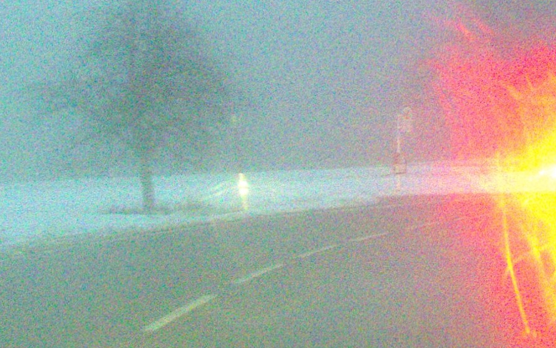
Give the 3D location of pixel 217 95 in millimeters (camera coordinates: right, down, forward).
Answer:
(-1667, -2135, 59129)

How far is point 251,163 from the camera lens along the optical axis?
158 ft

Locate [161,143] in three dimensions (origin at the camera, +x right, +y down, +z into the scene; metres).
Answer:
(-3.25, -0.85, 60.00)

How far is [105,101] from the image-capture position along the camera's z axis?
60.3 meters

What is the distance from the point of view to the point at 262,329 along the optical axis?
1747 cm

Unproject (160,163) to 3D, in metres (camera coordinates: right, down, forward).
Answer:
(-3.28, -0.30, 60.09)

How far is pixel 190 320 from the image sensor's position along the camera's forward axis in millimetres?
17944

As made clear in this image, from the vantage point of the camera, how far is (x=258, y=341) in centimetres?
1631

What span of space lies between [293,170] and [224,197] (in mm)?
1669

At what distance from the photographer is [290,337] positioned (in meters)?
16.9

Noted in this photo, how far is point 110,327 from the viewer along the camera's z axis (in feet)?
57.5

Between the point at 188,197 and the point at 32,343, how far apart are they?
44.7 metres

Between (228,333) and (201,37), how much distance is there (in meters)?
42.4

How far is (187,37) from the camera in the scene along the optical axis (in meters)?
59.6

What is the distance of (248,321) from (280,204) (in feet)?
99.5

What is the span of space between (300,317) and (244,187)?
29356 millimetres

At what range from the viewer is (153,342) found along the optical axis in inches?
644

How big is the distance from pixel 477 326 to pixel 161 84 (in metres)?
40.4
